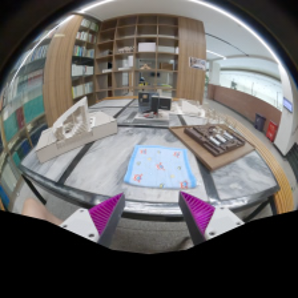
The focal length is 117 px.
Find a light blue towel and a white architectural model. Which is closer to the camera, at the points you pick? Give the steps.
Light blue towel: pixel (162, 167), depth ≈ 46.6 cm
White architectural model: pixel (73, 130), depth ≈ 54.7 cm
Compare the depths: 46.6 < 54.7
Answer: light blue towel
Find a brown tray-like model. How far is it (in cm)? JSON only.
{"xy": [217, 141], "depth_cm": 58.0}
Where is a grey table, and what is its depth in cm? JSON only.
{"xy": [100, 167], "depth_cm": 45.7}
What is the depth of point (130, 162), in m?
0.480
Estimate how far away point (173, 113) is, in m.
1.122
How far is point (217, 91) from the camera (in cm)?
555.5
